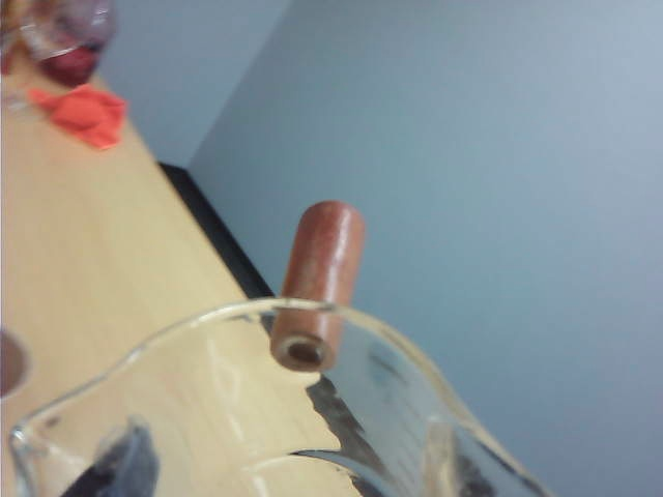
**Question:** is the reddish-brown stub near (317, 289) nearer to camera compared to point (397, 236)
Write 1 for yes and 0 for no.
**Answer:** 1

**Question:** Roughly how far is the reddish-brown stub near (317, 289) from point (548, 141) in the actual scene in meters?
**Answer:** 1.55 m

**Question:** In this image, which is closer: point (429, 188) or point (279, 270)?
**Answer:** point (429, 188)

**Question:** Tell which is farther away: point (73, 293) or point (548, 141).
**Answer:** point (548, 141)

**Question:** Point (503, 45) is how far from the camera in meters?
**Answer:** 1.56 m

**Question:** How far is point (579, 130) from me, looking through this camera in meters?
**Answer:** 1.42 m

